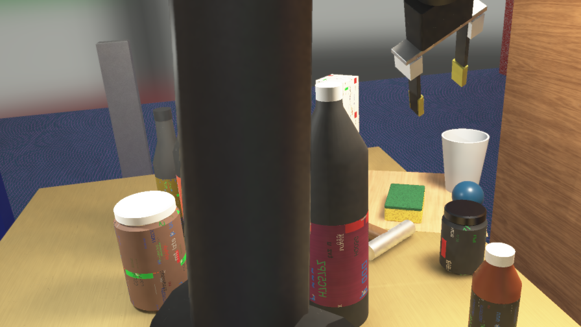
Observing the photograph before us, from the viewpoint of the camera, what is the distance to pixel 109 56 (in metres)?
2.149

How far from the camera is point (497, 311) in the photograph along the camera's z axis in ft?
1.759

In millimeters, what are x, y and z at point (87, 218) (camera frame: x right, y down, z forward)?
(-406, 111, 967)

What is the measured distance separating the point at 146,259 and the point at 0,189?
7.213 feet

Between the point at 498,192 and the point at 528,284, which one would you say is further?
the point at 498,192

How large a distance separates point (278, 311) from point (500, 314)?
367 mm

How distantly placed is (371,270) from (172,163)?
0.374 meters

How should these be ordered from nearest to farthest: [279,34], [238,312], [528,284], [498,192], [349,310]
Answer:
[279,34], [238,312], [349,310], [528,284], [498,192]

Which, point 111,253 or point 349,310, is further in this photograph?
point 111,253

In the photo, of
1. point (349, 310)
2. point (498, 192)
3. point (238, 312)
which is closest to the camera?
point (238, 312)

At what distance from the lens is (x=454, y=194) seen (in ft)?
2.910

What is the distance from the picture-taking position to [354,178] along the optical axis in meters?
0.547

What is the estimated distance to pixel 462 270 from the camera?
0.707 meters

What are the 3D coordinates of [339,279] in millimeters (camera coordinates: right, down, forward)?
(60, 142, 589)

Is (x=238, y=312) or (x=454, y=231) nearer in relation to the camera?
(x=238, y=312)

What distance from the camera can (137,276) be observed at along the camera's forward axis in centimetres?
65.6

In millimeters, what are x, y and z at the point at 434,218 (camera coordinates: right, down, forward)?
(263, 100, 882)

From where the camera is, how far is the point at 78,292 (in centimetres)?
73.4

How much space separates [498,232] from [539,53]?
0.525 metres

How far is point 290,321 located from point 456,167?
0.741 m

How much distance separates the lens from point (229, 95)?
9.14 inches

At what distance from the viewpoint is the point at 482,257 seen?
2.325 ft

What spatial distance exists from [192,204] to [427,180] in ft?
2.793
